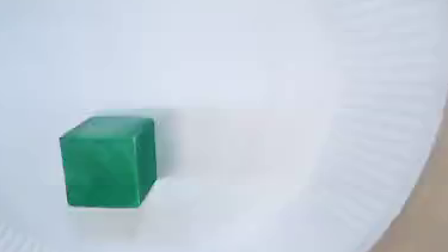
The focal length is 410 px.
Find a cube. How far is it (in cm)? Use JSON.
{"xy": [108, 163], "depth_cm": 12.3}
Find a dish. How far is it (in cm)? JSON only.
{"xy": [319, 4], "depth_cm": 12.3}
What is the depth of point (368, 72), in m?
0.127
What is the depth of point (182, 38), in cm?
13.0
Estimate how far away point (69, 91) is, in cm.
13.9
